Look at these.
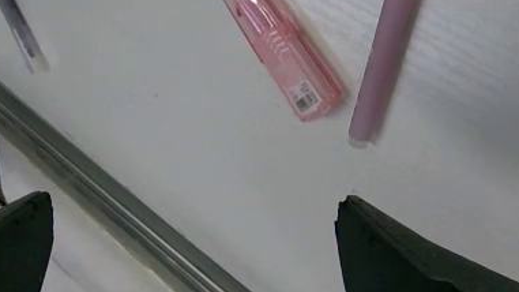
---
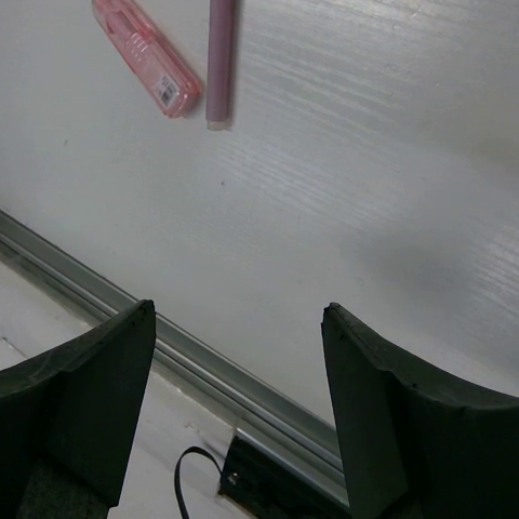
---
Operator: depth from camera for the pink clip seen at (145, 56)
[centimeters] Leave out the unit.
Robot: 23.7
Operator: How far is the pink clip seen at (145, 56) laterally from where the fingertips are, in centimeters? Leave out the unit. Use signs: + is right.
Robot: -5.6
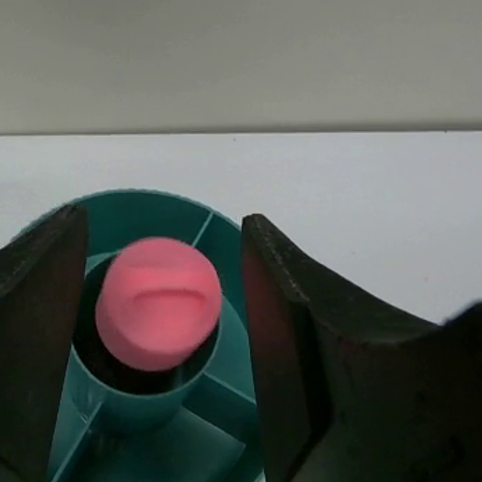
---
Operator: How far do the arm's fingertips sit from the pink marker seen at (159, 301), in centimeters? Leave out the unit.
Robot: 4.7
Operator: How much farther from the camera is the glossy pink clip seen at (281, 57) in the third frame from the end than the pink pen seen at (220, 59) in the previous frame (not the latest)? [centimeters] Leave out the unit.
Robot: 4.0
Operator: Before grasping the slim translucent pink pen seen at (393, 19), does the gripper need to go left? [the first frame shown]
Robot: No
